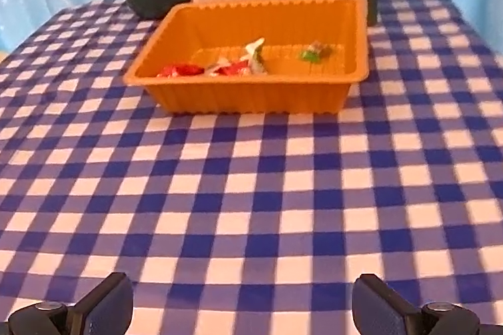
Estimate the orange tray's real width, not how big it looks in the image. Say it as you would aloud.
Twenty-seven centimetres.
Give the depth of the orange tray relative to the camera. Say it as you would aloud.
Seventy centimetres.
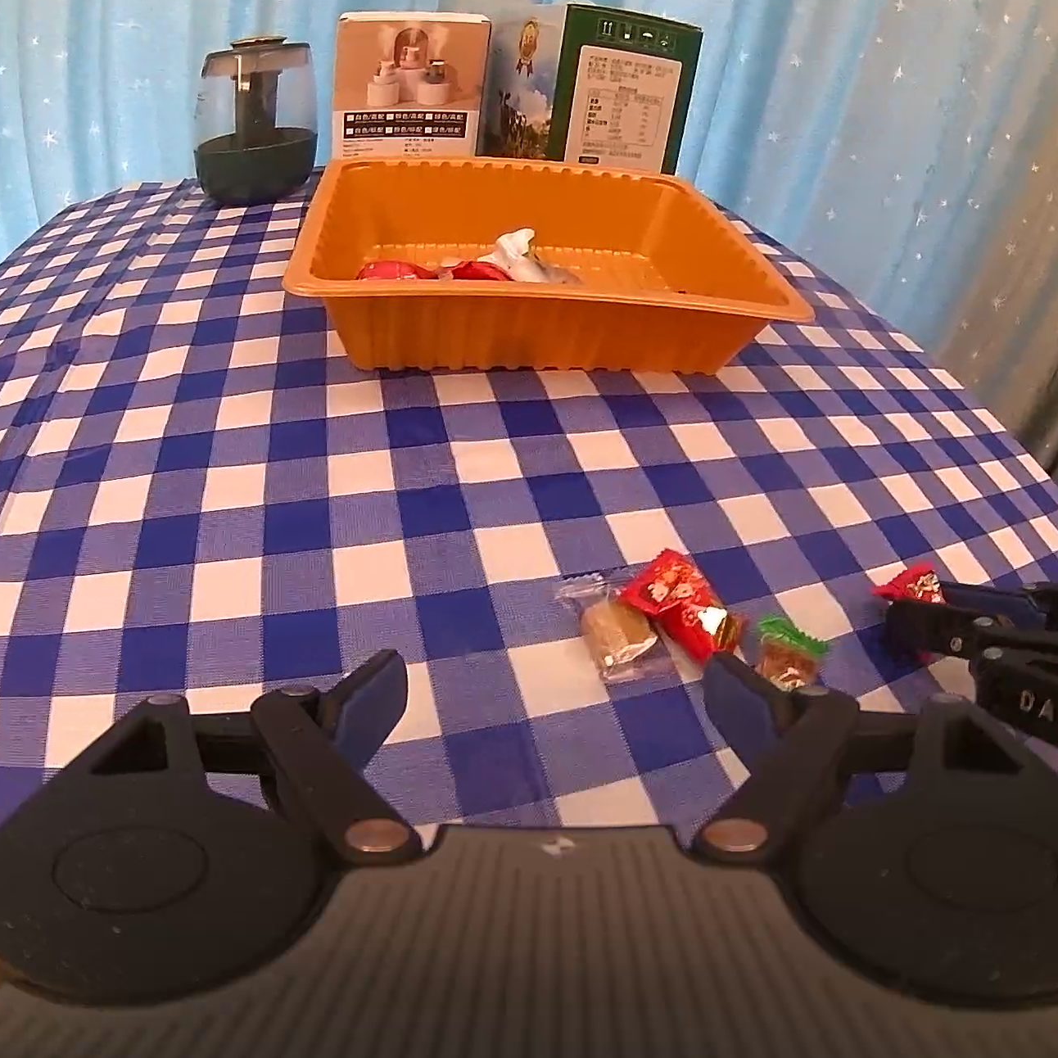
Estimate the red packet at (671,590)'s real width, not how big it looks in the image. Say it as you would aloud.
Two centimetres.
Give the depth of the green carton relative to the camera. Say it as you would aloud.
Forty centimetres.
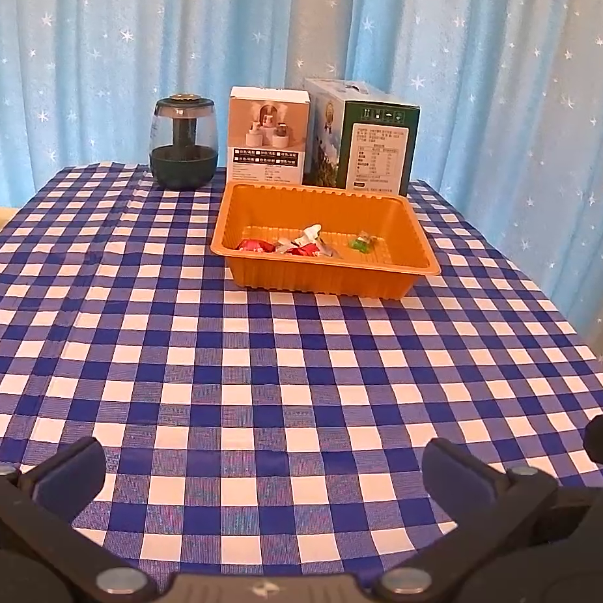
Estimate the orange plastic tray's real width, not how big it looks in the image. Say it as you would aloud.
Twenty-seven centimetres.
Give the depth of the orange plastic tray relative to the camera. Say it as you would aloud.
Seventy-one centimetres.
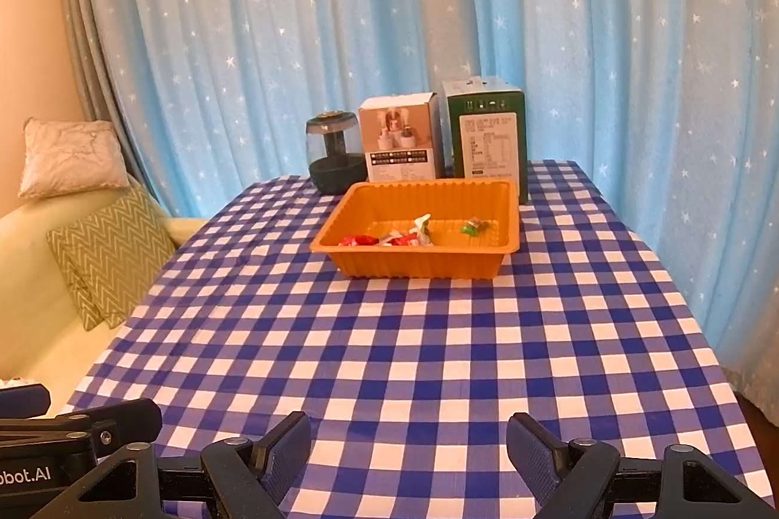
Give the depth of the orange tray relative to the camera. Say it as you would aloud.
Seventy-three centimetres.
